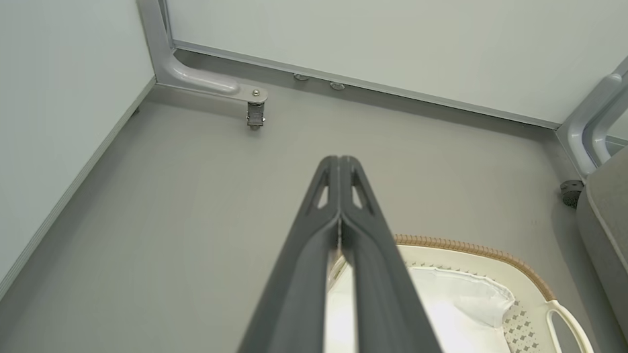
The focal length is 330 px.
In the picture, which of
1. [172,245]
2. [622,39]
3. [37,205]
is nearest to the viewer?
[37,205]

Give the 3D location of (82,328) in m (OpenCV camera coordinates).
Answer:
(-0.293, 0.193, 0.435)

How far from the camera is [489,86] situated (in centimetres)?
69.6

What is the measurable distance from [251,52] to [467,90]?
48.6 cm

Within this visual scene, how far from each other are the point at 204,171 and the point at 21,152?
0.902 feet

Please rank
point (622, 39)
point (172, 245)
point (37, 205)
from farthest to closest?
point (622, 39)
point (172, 245)
point (37, 205)

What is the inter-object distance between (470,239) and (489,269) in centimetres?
18.1

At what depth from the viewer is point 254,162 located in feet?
2.078

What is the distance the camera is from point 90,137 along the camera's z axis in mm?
466

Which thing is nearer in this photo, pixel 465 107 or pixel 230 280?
pixel 230 280

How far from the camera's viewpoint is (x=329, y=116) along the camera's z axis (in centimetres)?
74.2

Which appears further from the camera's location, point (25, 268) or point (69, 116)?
point (25, 268)

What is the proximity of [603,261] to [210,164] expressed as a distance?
0.708m

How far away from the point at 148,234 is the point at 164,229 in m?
0.023

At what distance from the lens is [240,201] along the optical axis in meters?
0.577

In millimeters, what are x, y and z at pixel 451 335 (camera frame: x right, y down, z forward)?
(188, 217, 452)

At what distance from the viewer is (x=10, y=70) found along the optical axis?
312 mm

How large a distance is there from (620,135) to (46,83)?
115.2 centimetres

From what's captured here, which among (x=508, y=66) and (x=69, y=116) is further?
(x=508, y=66)

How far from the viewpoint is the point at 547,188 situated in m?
0.719

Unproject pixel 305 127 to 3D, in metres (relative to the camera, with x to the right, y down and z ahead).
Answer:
(-0.016, -0.108, 0.711)

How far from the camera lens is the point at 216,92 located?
623 millimetres

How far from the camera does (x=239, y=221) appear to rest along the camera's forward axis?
21.89 inches
